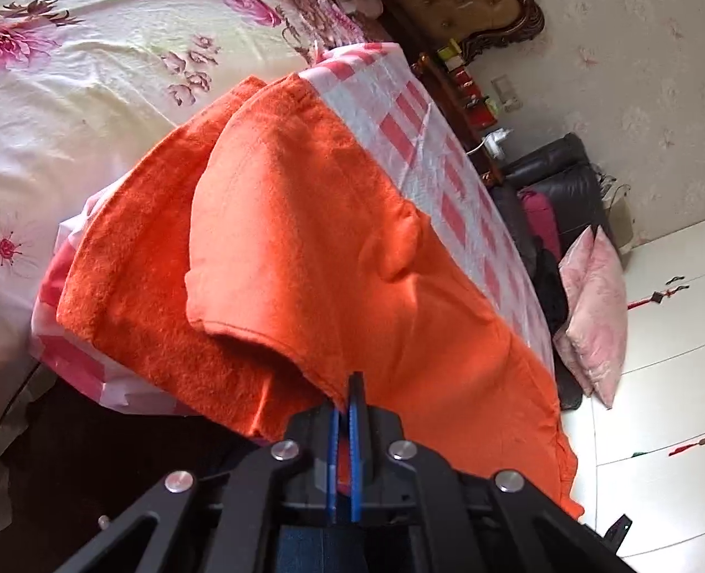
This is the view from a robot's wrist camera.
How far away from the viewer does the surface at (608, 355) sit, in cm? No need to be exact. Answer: It's about 98 centimeters away.
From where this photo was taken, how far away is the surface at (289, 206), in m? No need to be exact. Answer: That's 0.14 meters.
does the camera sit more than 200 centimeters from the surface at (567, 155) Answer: no
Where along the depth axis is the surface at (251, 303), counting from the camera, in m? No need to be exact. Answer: Its depth is about 0.11 meters.
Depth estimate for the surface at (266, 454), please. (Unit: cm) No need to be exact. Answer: 7 centimeters, roughly.
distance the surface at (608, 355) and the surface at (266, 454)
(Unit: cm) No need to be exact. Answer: Best guess: 134 centimeters.
